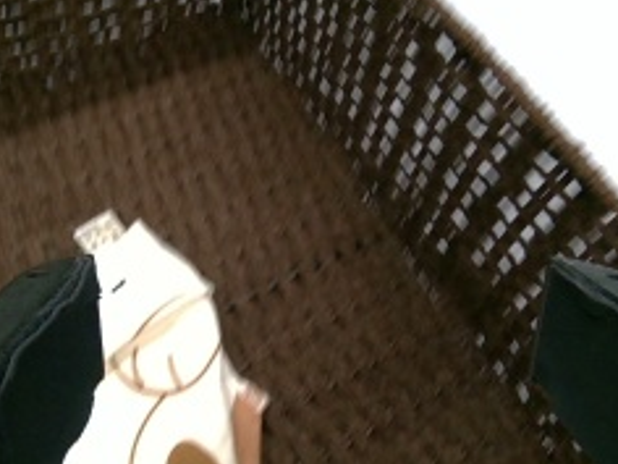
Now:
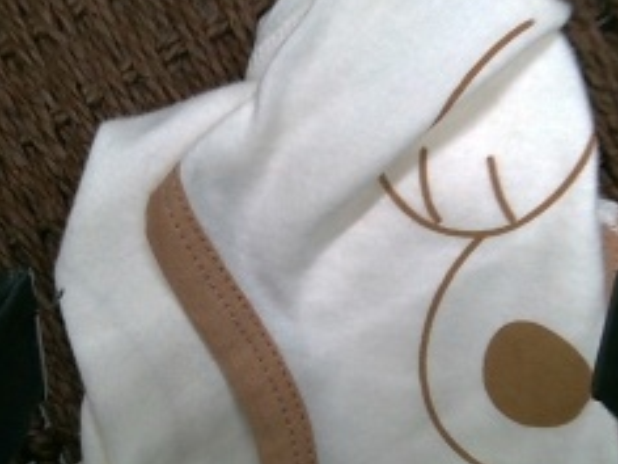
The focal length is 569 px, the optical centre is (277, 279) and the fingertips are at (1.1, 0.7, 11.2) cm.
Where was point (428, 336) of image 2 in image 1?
[135, 450]
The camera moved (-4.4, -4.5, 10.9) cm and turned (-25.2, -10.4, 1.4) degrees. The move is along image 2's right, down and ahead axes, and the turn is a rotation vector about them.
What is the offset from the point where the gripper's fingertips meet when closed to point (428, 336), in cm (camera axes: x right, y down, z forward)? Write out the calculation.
In image 1: (135, 450)
Lens distortion: small
With the camera's turn undone = (135, 450) rotated by (25.2, 10.4, -1.4) degrees = (246, 194)
Shift in x = 246 - 428 = -182 px
Pixels from centre = 246 - 277 = -31 px
Depth = (focal length · move right - pixels from centre · move ahead) / shift = (569 · (-4.4) - (-31) · 10.9) / (-182) = (-2503.6 - (-337.9)) / (-182) = -2165.7 / (-182) = 11.9 cm
Right of the camera = (x - centre x) · depth / focal length = (428 - 277) · 11.9 / 569 = 3.2 cm
Down from the camera = (y - centre y) · depth / focal length = (336 - 279) · 11.9 / 569 = 1.2 cm
From the fingertips = (right, down, depth) - fingertips = (3.2, 1.2, 11.9) - (1.1, 0.7, 11.2) = (2.1, 0.5, 0.7) cm
Between the fingers? maybe
